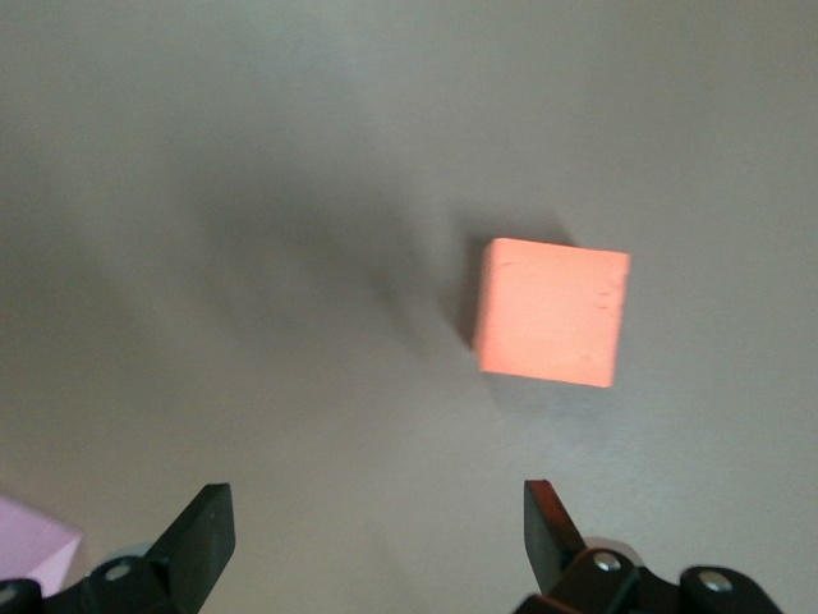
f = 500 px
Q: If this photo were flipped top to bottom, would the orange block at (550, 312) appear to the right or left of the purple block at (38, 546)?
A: right
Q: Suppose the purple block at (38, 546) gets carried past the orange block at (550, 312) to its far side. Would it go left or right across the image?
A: right
